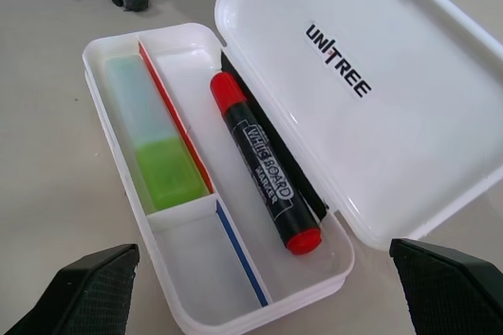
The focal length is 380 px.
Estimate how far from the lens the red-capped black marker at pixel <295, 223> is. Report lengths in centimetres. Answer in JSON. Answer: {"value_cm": 16}
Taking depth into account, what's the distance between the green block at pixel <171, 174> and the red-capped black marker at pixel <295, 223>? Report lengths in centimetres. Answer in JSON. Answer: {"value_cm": 6}
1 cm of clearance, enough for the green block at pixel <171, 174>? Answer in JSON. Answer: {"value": false}
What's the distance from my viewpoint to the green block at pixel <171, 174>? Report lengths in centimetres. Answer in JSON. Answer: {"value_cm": 17}
